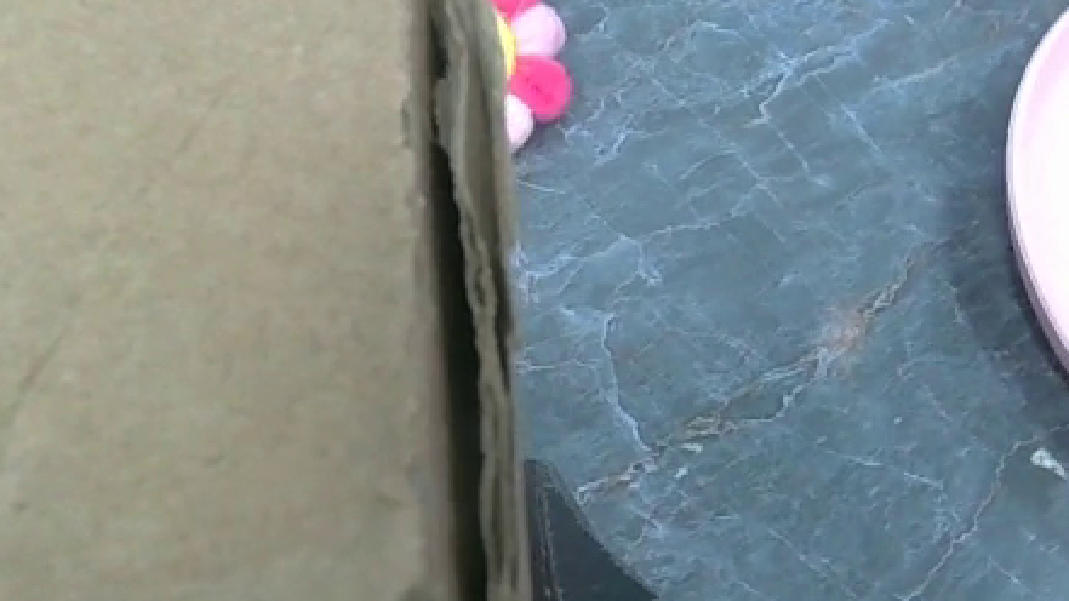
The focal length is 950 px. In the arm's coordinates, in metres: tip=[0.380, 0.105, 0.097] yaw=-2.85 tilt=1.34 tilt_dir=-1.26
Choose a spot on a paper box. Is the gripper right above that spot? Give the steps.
Paper box: at (134, 212)
Spot straight below the gripper: (509, 481)
Offset right in the picture: about -0.022 m
Offset up in the picture: about -0.007 m (measured parallel to the ground, though from here the point appears above the landing spot)
Picture right, in the arm's axes = (cos(yaw), sin(yaw)) = (cos(-2.85), sin(-2.85)) = (-0.958, -0.287)
Picture up, in the arm's axes = (-sin(yaw), cos(yaw)) = (0.287, -0.958)
Move = offset right * picture right + offset up * picture up = -0.022 * (-0.958, -0.287) + (-0.007) * (0.287, -0.958) = (0.019, 0.013) m
Goal = tip + move = (0.380, 0.105) + (0.019, 0.013) = (0.399, 0.118) m
Distance to move = sqrt(0.019^2 + 0.013^2) = 0.023 m
Lined up (within 0.02 m)? 0.023 >= 0.02, so no
